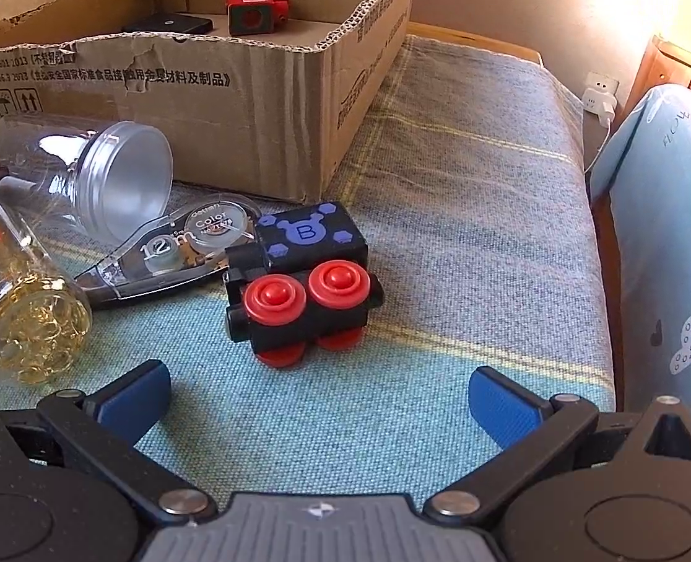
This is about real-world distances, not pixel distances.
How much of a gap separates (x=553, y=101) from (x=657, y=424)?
31.0 centimetres

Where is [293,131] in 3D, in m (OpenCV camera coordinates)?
(-0.020, -0.058, 0.172)

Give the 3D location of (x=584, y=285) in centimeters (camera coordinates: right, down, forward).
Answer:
(10.8, 0.3, 18.9)

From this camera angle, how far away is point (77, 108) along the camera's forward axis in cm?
18.6

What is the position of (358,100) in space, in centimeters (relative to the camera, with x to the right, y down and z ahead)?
(0.7, -9.3, 22.6)

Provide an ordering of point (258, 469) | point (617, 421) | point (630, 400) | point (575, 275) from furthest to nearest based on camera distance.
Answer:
point (630, 400), point (575, 275), point (258, 469), point (617, 421)

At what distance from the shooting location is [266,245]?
156mm

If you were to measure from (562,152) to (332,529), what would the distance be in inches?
10.93

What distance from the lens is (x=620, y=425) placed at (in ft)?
0.25

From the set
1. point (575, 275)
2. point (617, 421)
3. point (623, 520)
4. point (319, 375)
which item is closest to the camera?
point (623, 520)

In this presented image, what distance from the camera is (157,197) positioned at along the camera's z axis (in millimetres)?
192

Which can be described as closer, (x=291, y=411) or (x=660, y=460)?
(x=660, y=460)

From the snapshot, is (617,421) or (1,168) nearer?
(617,421)

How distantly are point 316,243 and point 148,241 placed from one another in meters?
0.07

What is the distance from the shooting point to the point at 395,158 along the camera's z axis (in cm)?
24.4

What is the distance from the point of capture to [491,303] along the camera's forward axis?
7.15 inches

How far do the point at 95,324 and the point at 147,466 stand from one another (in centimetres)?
11.9

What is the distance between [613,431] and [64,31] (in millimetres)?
404

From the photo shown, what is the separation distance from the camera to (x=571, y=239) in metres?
0.21

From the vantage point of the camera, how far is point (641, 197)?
72.4 centimetres

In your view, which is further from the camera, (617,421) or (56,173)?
(56,173)

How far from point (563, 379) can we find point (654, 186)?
2.418ft

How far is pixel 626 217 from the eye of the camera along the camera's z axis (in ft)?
2.53
